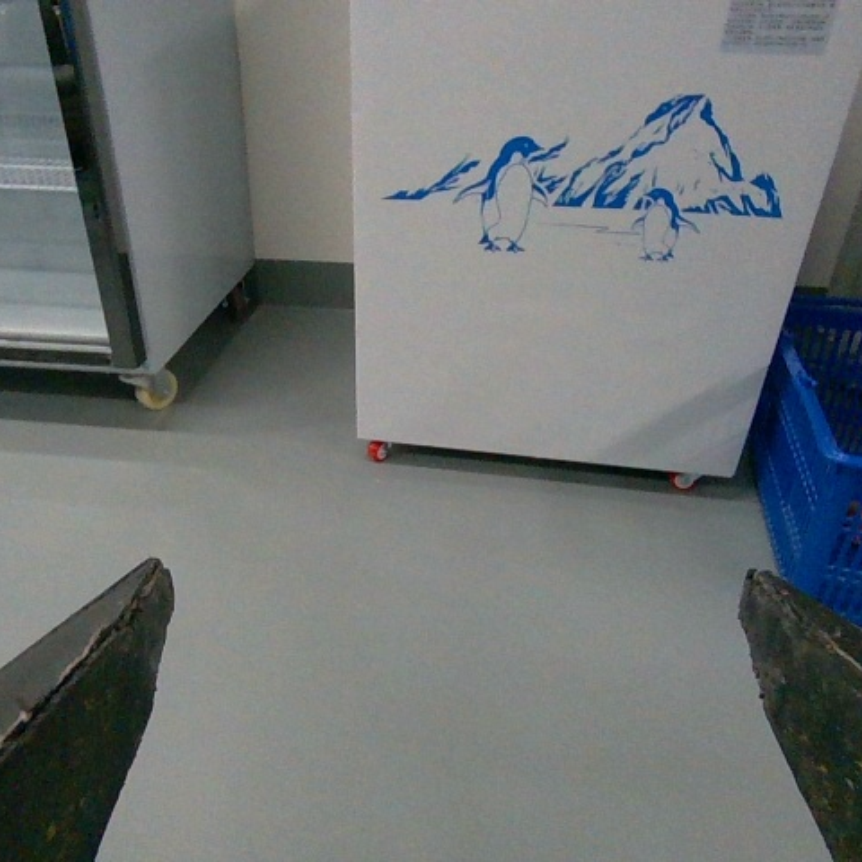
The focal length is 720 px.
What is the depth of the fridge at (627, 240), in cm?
77.2
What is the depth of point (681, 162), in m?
0.729
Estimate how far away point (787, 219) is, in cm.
73.9
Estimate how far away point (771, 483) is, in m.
0.813
